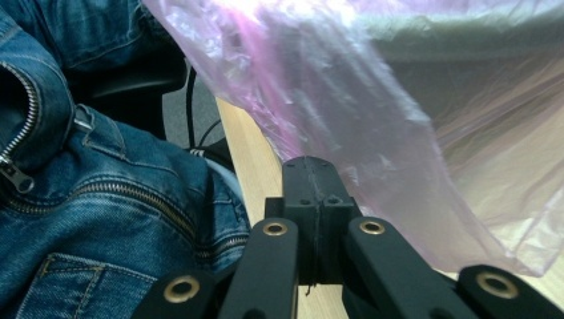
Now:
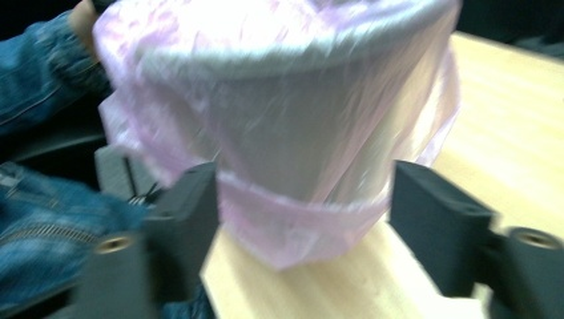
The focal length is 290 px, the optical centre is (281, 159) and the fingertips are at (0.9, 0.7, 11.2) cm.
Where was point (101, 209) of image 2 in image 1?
[166, 162]
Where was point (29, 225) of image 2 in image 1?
[102, 177]
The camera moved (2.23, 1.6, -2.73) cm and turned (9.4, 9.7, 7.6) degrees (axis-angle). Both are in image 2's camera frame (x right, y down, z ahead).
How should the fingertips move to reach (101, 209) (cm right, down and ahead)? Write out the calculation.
In image 1: (166, 162)
Lens distortion: small
Corrected for the turn = (166, 162) rotated by (-9.4, -9.7, -7.6) degrees = (106, 233)
Parallax in y = 233 − 209 = 24 px
Pixels from centre = 233 − 159 = 74 px
Depth = (focal length × move down − pixels from centre × move ahead) / parallax = (290 × 1.6 − 74 × (-2.73)) / 24 = (464 − (-202.02)) / 24 = 666.02 / 24 = 27.8 cm
Right of the camera = (x − centre x) × depth / focal length = (101 − 281) × 27.8 / 290 = -17.3 cm
Down from the camera = (y − centre y) × depth / focal length = (209 − 159) × 27.8 / 290 = 4.8 cm
From the fingertips = (right, down, depth) − fingertips = (-17.3, 4.8, 27.8) − (0.9, 0.7, 11.2) = (-18.2, 4.1, 16.6) cm
If I closed now, would that point be between the fingertips? no
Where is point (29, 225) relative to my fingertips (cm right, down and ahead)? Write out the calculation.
In image 1: (102, 177)
Lens distortion: small
Corrected for the turn = (102, 177) rotated by (-9.4, -9.7, -7.6) degrees = (26, 263)
Parallax in y = 263 − 225 = 38 px
Pixels from centre = 263 − 159 = 104 px
Depth = (focal length × move down − pixels from centre × move ahead) / parallax = (290 × 1.6 − 104 × (-2.73)) / 38 = (464 − (-283.92)) / 38 = 747.92 / 38 = 19.7 cm
Right of the camera ≈ -17.3 cm
Down from the camera ≈ 4.5 cm
From the fingertips = (right, down, depth) − fingertips = (-17.3, 4.5, 19.7) − (0.9, 0.7, 11.2) = (-18.2, 3.8, 8.5) cm
If I closed now, would that point be between the fingertips? no
